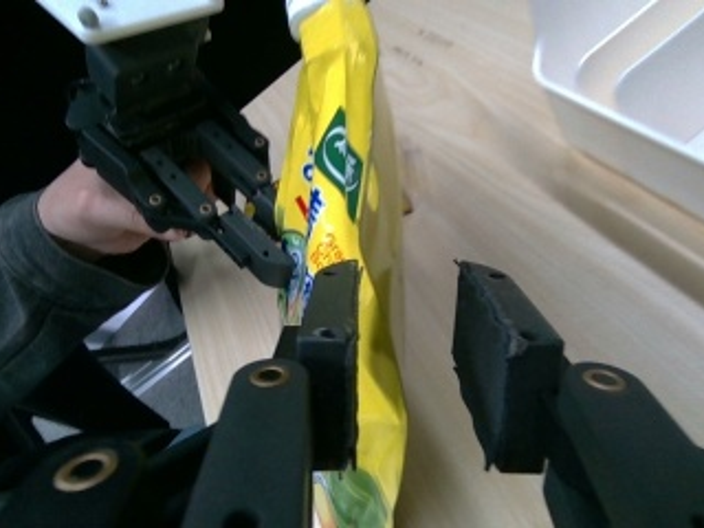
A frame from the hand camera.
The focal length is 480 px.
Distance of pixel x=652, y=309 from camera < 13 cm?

No

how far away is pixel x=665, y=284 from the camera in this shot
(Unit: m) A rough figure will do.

0.20 m or so.

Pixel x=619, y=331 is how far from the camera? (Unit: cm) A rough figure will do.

I'd say 20 cm.

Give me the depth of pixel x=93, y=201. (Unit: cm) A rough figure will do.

Approximately 28 cm.

